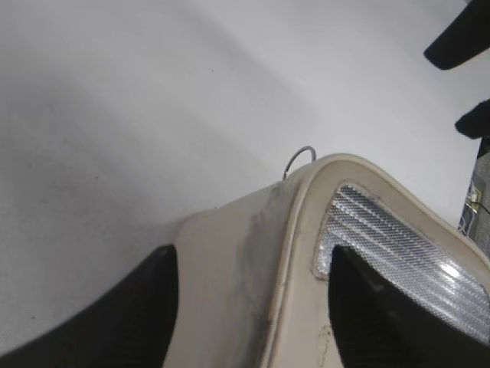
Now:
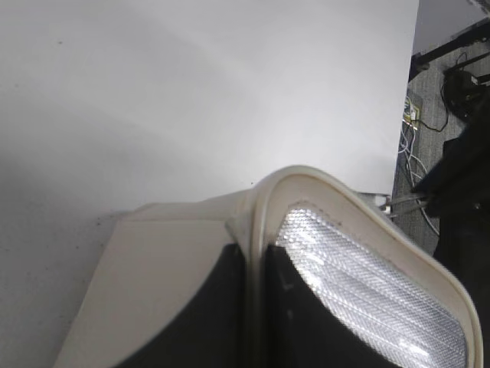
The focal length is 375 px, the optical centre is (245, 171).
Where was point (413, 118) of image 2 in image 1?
[473, 200]
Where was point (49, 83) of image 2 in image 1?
[200, 91]
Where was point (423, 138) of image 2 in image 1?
[482, 222]
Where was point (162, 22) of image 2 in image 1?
[282, 61]
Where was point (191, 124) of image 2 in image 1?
[291, 141]
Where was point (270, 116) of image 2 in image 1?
[354, 148]
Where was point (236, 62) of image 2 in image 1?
[332, 100]
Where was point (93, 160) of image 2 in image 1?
[219, 151]
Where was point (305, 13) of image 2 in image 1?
[394, 71]
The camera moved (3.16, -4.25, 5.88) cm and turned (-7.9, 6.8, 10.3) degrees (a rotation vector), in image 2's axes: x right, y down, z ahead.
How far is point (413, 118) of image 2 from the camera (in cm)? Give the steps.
Match in image 1: (473, 200)
Lens distortion: small
With the camera's turn undone = (473, 200) rotated by (7.9, -6.8, -10.3) degrees = (414, 113)
Disparity in y = 113 - 118 = -5 px, too small to triangulate
Estimated depth ~ 158.8 cm
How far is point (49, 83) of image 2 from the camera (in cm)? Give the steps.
Match in image 1: (200, 91)
Lens distortion: small
With the camera's turn undone = (200, 91) rotated by (7.9, -6.8, -10.3) degrees = (132, 47)
Disparity in x = 132 - 49 = 83 px
Pixels from centre = 132 - 245 = -113 px
Depth = (focal length * move right - pixels from centre * move ahead) / disparity = (375 * 3.16 - (-113) * 5.88) / 83 = (1185 - (-664.44)) / 83 = 1849.44 / 83 = 22.3 cm
